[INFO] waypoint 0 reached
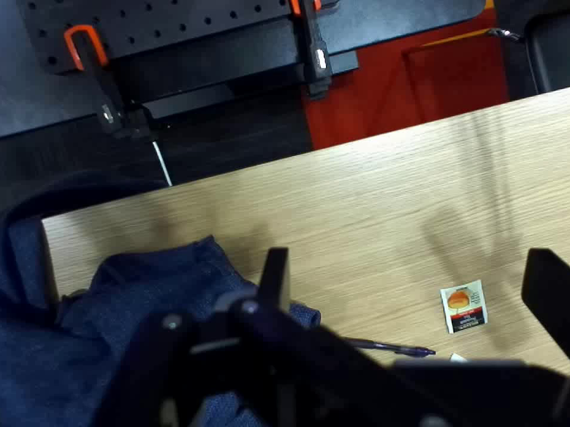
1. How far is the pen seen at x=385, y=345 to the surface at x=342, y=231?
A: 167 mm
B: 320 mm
A
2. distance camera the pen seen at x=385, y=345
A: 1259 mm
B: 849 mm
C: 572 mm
C
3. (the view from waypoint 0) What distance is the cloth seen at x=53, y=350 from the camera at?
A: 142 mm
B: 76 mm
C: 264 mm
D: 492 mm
D
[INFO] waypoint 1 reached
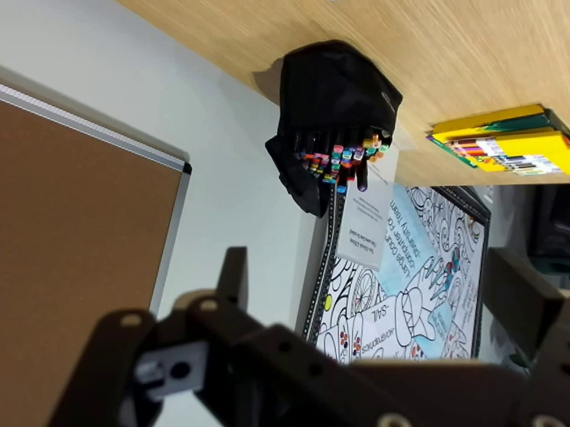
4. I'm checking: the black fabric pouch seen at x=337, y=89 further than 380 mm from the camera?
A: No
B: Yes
B
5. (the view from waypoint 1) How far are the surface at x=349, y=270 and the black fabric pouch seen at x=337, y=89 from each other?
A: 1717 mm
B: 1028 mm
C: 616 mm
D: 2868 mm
C
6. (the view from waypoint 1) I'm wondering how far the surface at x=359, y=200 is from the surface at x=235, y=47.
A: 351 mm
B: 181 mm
A
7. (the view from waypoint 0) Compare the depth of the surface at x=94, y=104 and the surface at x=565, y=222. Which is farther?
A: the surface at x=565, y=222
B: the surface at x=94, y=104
A
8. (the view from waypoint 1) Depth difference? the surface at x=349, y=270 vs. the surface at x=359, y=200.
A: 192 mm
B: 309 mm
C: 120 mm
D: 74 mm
B
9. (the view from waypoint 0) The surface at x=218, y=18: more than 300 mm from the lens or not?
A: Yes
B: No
A
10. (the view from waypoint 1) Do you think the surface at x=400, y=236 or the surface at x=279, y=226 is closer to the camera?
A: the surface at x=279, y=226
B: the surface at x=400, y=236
A
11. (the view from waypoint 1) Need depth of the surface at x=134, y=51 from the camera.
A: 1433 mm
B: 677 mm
B
